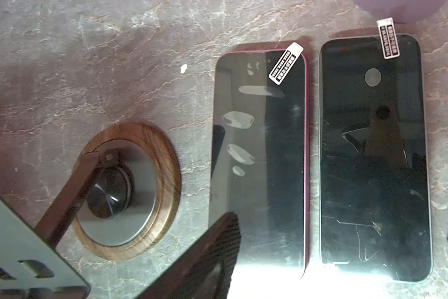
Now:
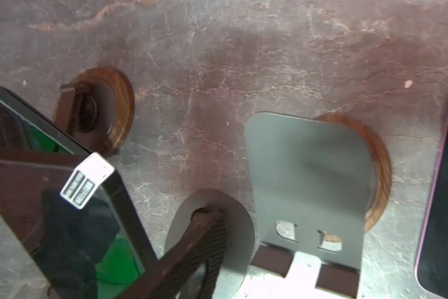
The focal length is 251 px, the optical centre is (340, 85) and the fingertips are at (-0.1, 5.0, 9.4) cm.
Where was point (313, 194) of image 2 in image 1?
out of view
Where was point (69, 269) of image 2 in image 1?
out of view
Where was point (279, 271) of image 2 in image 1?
out of view
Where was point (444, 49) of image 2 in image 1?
[212, 22]
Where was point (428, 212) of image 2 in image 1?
[209, 196]
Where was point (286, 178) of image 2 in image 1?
out of view
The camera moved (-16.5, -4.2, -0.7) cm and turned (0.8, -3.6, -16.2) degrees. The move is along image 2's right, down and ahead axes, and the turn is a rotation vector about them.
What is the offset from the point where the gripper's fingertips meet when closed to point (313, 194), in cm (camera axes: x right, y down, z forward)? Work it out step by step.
Match in image 1: out of view, so can't triangulate
Estimated depth ≈ 13.3 cm
Right of the camera ≈ -1.5 cm
Down from the camera ≈ 5.4 cm
Offset = (right, down, depth) - fingertips = (-1.5, 5.4, 13.3) - (-0.1, 5.0, 9.4) = (-1.4, 0.4, 3.9) cm
Would closing now pinch that exact spot? no
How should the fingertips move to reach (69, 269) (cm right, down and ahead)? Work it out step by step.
Match in image 1: out of view, so can't triangulate
Estimated depth ≈ 12.9 cm
Right of the camera ≈ -14.0 cm
Down from the camera ≈ 8.9 cm
Offset = (right, down, depth) - fingertips = (-14.0, 8.9, 12.9) - (-0.1, 5.0, 9.4) = (-13.9, 3.9, 3.5) cm
Would closing now pinch that exact spot? no
